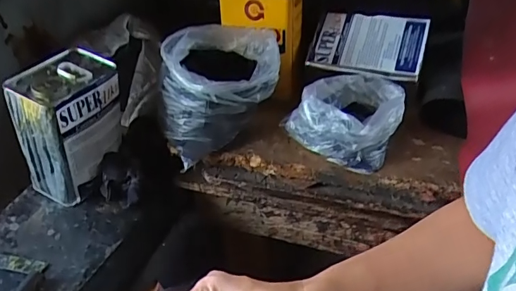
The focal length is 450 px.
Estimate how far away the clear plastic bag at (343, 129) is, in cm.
82.5
